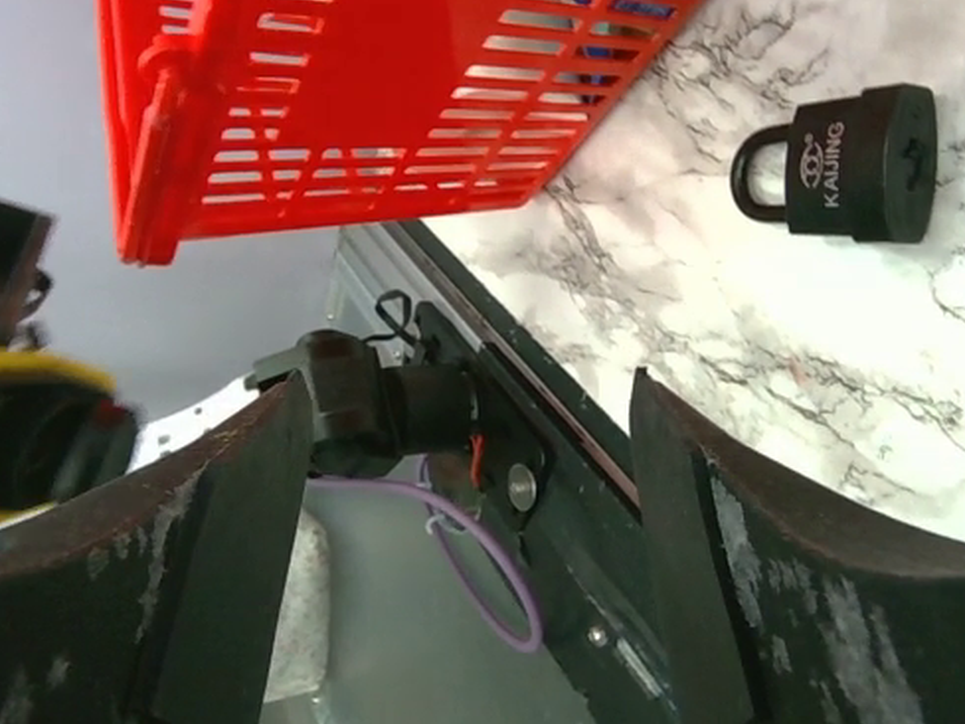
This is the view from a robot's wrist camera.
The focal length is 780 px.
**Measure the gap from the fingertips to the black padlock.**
200 mm.

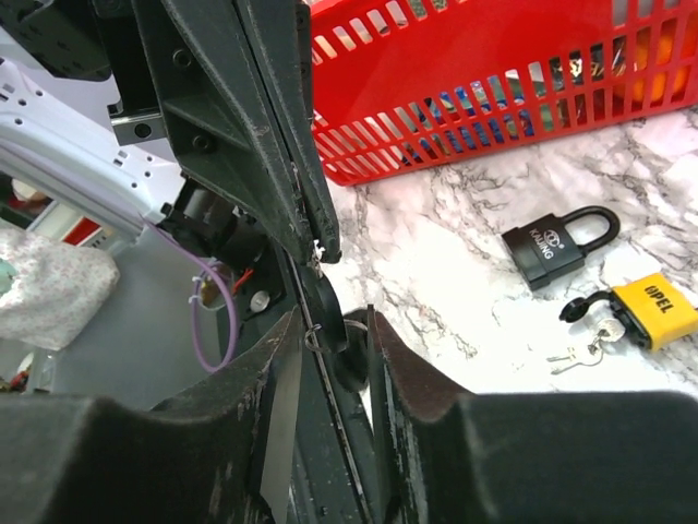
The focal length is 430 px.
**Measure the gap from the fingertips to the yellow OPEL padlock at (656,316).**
254 mm.

